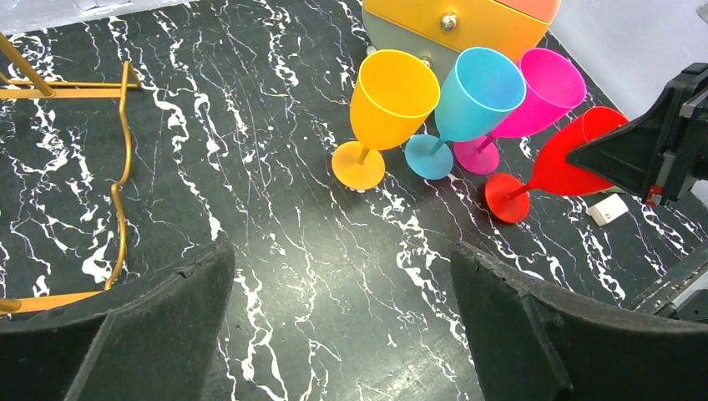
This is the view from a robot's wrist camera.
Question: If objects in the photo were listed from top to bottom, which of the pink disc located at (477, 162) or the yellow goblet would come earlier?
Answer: the yellow goblet

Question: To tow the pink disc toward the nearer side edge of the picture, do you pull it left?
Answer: no

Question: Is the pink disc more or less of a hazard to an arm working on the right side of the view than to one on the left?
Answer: more

